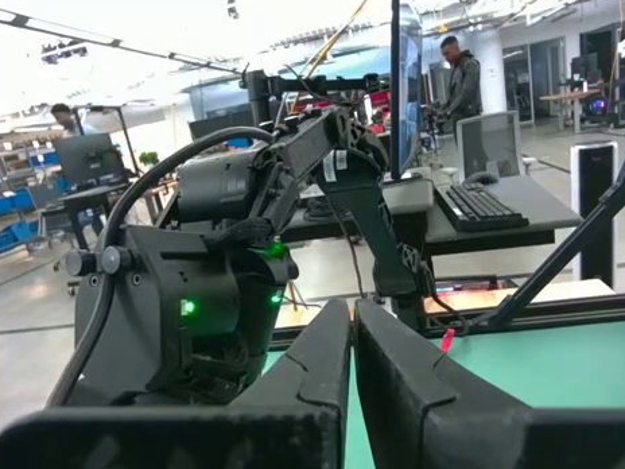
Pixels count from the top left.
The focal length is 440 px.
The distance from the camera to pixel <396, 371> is 7 cm.
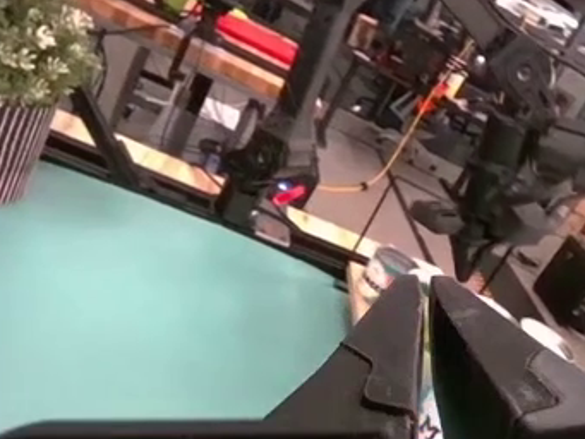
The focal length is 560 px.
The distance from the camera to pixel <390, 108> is 462 cm.
